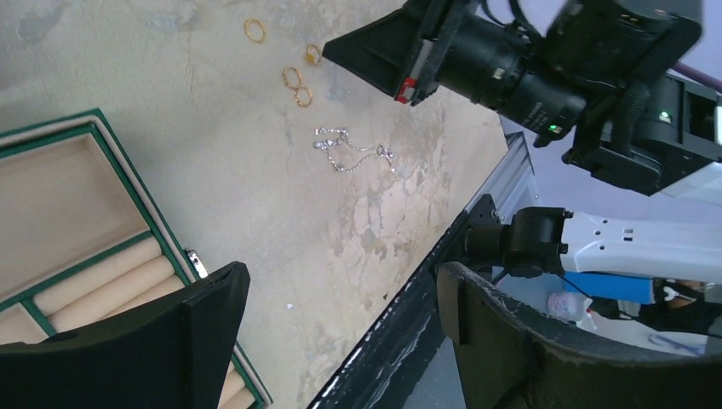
- What distance separates the surface at x=586, y=318 from the camera (centimetres)? Answer in a sentence.
- As far as I can tell, the surface at x=586, y=318 is 87.2 centimeters from the camera.
- Which is the more distant of the surface at x=356, y=334 and the surface at x=224, y=275? Answer in a sentence.
- When the surface at x=356, y=334 and the surface at x=224, y=275 are compared by camera distance, the farther is the surface at x=356, y=334.
- checking depth order, the surface at x=681, y=176 or the surface at x=181, y=306 nearer the camera? Answer in a sentence.
- Of the two, the surface at x=681, y=176 and the surface at x=181, y=306, the one nearest the camera is the surface at x=181, y=306.
- Which object lies further away from the lens, the surface at x=333, y=364 or the surface at x=95, y=303? Answer in a sentence.
- Of the surface at x=333, y=364 and the surface at x=95, y=303, the more distant from the viewpoint is the surface at x=333, y=364.
